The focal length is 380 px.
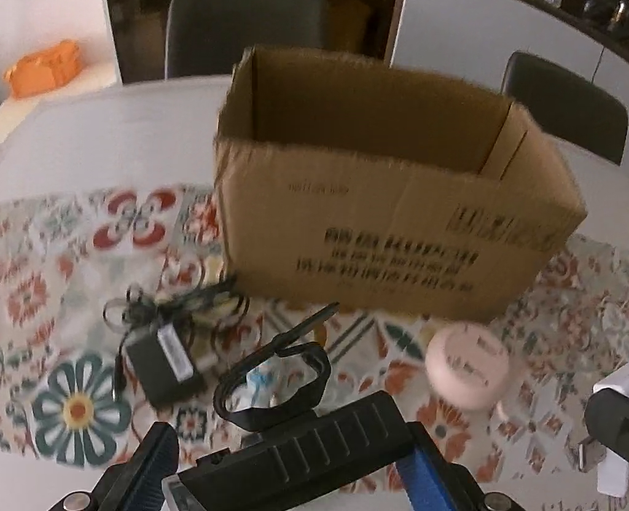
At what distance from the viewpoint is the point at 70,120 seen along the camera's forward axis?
49.1 cm

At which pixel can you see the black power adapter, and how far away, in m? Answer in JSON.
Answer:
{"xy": [165, 365], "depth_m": 0.229}

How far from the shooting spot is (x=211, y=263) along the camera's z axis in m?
0.326

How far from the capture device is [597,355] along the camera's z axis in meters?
0.312

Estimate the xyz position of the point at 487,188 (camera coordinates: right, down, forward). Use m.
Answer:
(0.095, -0.041, 0.193)

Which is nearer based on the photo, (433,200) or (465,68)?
(433,200)

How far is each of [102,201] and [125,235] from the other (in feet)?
0.229

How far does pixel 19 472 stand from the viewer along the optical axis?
0.601ft

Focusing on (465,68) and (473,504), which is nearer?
(473,504)

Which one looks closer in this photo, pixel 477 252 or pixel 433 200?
pixel 433 200

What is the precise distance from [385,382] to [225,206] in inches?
6.77

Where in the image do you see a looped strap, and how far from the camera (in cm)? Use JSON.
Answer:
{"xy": [273, 381], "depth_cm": 23.8}

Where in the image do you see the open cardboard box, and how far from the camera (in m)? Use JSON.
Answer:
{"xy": [388, 221], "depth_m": 0.221}

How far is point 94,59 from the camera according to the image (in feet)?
4.155

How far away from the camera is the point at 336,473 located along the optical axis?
8.8 centimetres

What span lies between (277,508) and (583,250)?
0.506 metres

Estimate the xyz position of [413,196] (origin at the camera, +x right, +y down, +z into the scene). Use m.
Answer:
(0.054, -0.034, 0.204)

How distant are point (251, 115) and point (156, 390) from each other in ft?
0.782

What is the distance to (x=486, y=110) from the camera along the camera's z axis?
0.983ft

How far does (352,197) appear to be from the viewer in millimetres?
209
